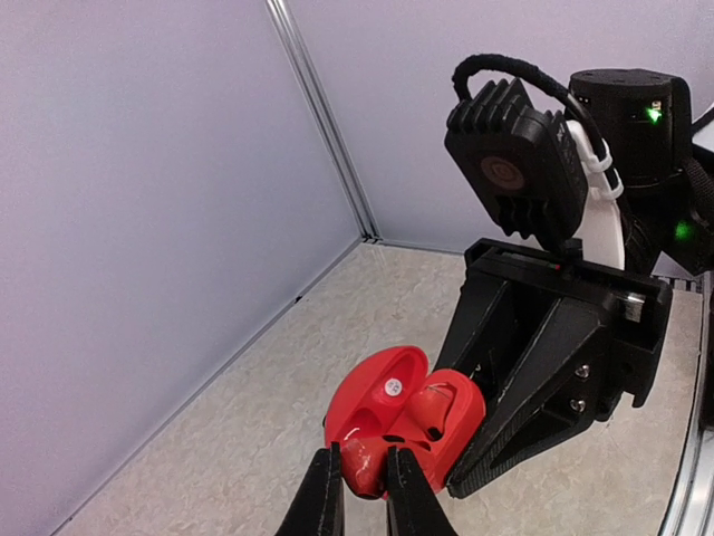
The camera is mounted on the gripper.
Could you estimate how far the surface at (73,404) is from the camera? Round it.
Maybe 52 centimeters.
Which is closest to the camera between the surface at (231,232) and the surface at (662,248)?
The surface at (662,248) sits closer.
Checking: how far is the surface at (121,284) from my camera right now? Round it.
Roughly 57 centimeters from the viewpoint.
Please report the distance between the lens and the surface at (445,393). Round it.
I'd estimate 12 centimeters.
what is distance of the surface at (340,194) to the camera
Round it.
Somewhere near 90 centimeters.
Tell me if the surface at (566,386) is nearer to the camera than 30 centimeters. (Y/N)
Y
